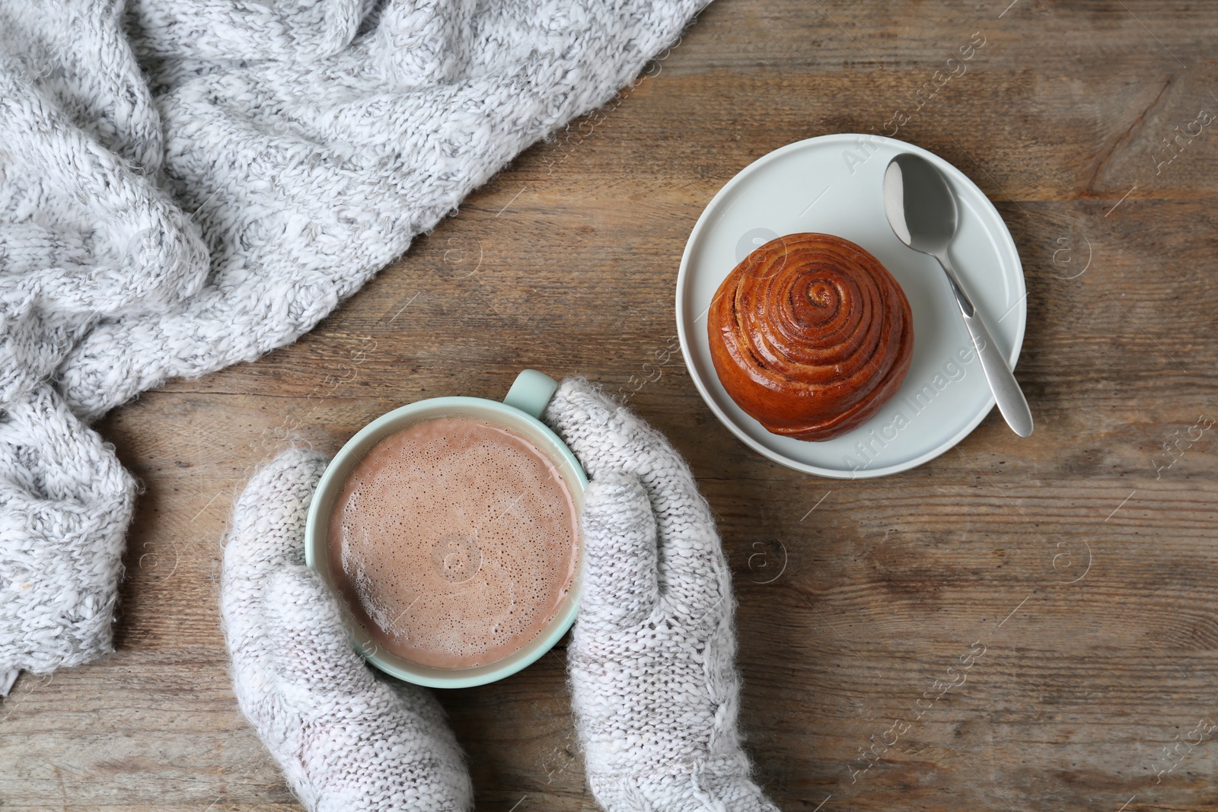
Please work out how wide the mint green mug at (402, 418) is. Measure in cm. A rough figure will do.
Around 11 cm, I'd say.
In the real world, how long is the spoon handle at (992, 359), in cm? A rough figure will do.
Roughly 9 cm.
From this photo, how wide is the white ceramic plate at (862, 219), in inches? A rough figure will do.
6 in wide.
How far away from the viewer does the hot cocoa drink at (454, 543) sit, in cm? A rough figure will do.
It's about 40 cm away.
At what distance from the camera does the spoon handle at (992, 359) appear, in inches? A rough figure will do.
I'd estimate 16 in.
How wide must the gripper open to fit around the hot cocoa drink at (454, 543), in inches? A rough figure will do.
The hot cocoa drink at (454, 543): about 4 in.
